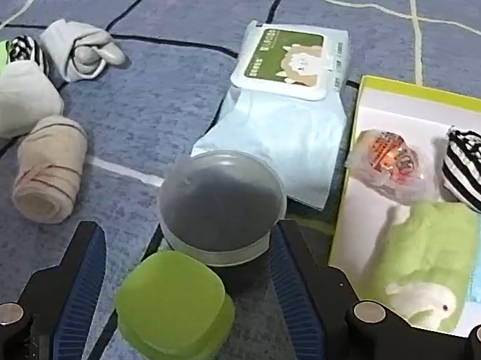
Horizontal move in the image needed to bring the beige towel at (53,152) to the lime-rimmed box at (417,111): right.
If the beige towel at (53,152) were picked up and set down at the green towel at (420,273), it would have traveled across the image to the right.
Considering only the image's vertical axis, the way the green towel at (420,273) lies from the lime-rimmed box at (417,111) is down.
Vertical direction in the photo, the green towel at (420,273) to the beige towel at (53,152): up.
